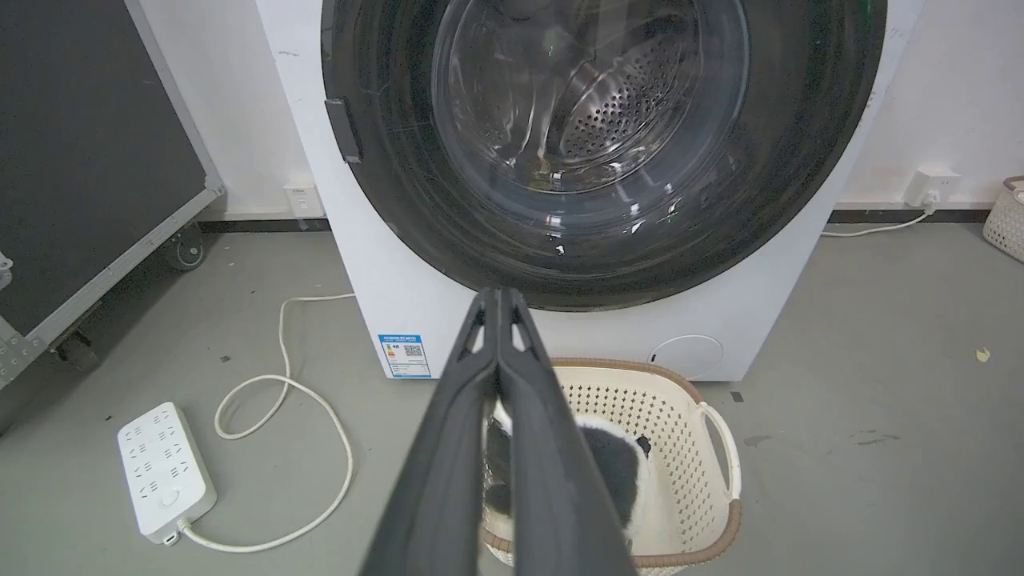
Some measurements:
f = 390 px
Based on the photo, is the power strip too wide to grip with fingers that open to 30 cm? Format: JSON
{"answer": false}
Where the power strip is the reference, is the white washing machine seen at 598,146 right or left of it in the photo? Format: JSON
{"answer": "right"}
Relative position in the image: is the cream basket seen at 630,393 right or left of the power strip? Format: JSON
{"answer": "right"}
